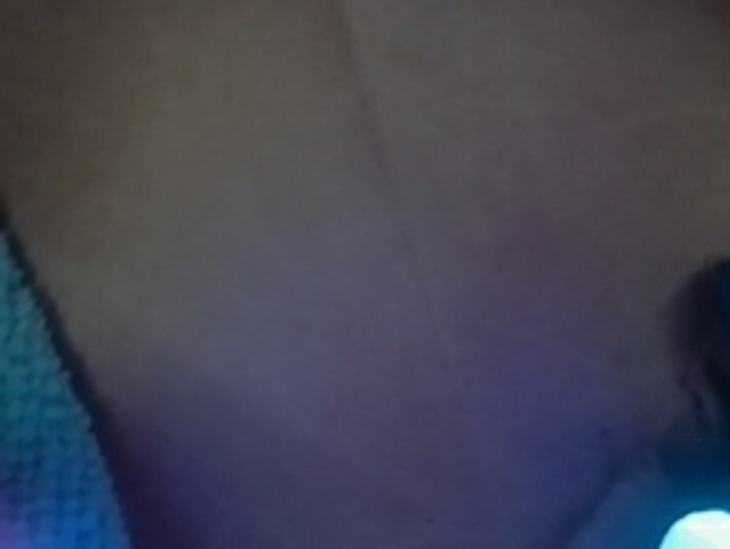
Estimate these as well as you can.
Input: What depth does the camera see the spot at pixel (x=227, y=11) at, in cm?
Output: 8.1cm
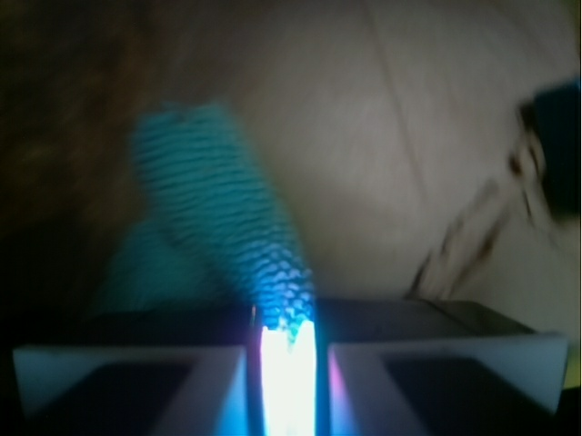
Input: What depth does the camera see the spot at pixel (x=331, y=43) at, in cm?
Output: 7.3cm
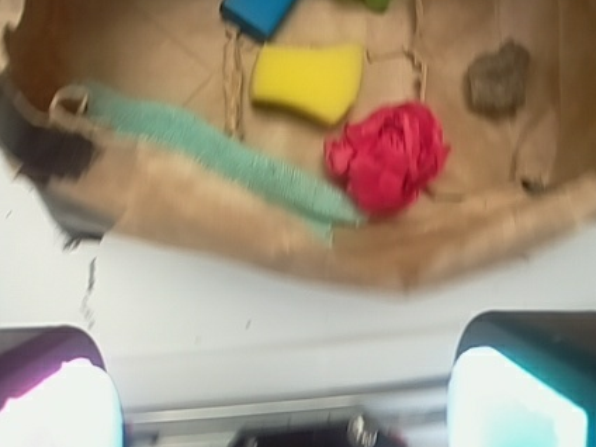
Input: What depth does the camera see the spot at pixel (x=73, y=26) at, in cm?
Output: 23.6cm
